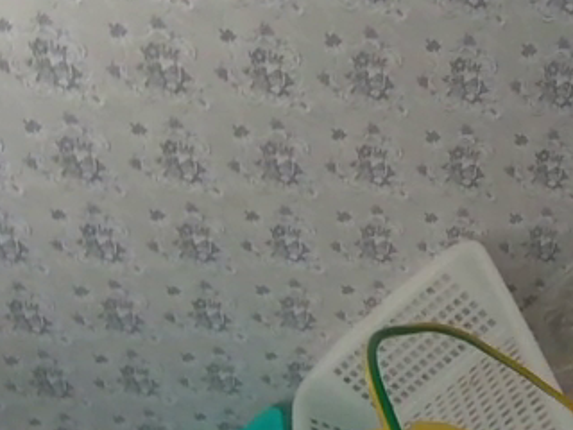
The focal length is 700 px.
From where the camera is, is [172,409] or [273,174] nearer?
[273,174]

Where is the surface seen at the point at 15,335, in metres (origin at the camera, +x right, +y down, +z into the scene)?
(-0.265, 0.119, 0.745)

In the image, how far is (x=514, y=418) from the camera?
2.038ft

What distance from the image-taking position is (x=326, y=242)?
0.69 metres

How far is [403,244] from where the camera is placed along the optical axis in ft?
2.28

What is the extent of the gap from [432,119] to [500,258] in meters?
0.18

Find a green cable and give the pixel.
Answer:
(384, 384)

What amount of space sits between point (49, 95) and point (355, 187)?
0.28 m

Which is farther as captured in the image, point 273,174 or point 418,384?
point 418,384

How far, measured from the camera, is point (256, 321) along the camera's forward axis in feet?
2.43

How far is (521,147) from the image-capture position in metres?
0.64

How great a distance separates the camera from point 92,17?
22.98 inches

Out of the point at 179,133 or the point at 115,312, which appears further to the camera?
the point at 115,312

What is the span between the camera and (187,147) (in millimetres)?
641

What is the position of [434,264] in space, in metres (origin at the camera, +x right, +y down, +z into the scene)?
(0.150, 0.050, 0.697)

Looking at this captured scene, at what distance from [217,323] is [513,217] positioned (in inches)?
12.61

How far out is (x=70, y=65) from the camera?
60.4cm

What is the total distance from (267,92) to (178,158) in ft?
0.34
